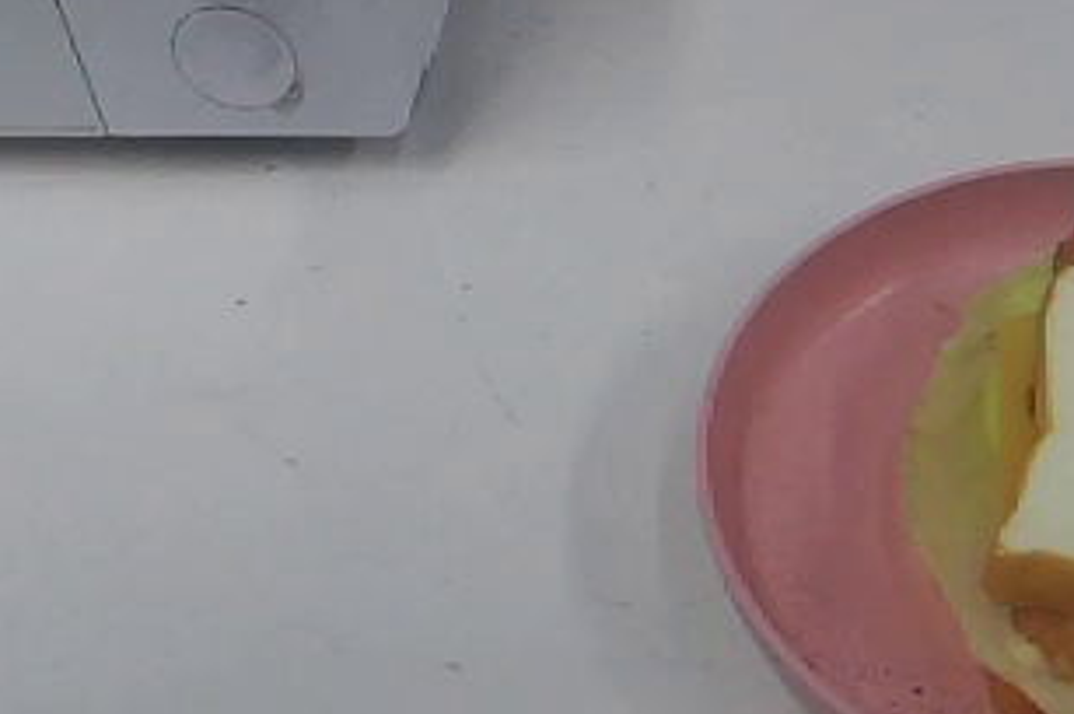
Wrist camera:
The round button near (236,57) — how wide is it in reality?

3.5 centimetres

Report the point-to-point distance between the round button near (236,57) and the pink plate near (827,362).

19.3 centimetres

